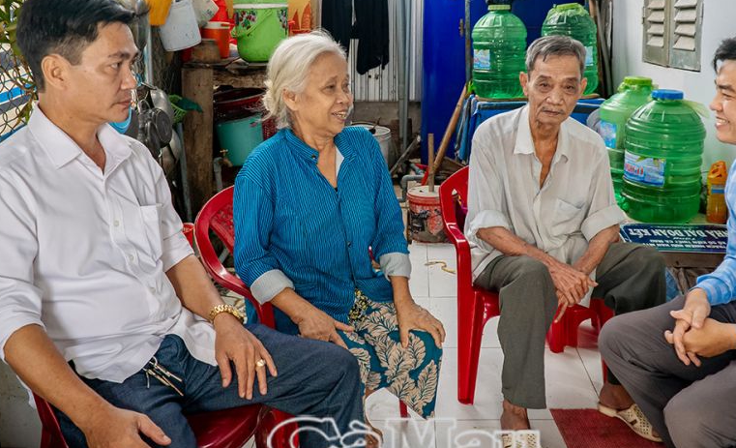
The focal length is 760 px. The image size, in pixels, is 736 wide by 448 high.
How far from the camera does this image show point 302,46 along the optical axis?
2.18 m

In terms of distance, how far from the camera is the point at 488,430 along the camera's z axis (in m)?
2.53

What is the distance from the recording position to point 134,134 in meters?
2.94

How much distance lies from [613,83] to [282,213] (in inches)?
133

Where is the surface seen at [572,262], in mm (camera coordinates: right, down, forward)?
(728, 138, 2680)

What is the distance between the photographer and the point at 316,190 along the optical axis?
2.17 meters

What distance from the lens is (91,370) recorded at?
1630 millimetres

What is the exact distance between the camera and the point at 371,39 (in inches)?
248

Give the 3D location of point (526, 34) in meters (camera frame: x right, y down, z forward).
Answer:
(1.09, -1.30, 5.16)

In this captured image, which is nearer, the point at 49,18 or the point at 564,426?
the point at 49,18

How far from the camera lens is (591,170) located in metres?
2.63

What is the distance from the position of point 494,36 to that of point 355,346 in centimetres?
335

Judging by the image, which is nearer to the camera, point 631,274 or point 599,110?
point 631,274

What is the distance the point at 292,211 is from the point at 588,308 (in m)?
1.20

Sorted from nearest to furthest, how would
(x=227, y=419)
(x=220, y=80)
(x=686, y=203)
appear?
1. (x=227, y=419)
2. (x=686, y=203)
3. (x=220, y=80)

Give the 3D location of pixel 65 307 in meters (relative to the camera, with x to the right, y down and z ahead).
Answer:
(-0.62, 0.17, 1.61)

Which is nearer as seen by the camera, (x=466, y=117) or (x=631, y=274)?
(x=631, y=274)

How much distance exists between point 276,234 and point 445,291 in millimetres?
1799

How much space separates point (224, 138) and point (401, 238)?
2.84 m

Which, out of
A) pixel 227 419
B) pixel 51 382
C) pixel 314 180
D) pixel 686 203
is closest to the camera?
pixel 51 382

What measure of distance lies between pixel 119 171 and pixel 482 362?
1751 millimetres

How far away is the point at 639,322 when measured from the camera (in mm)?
2136

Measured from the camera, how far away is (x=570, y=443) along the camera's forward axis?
2436 mm
